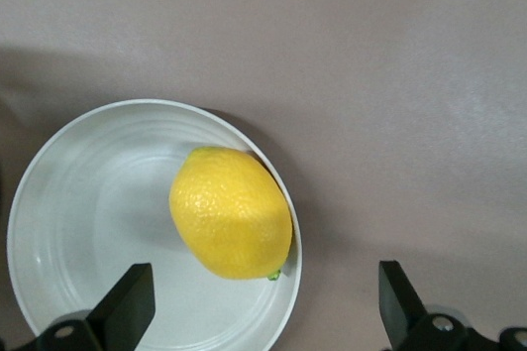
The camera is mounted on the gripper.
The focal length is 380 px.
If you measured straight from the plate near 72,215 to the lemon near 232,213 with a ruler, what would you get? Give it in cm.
It's about 13.4 centimeters.

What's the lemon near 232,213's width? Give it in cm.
Looks like 6.8 centimeters.

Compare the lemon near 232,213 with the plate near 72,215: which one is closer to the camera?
The lemon is closest.

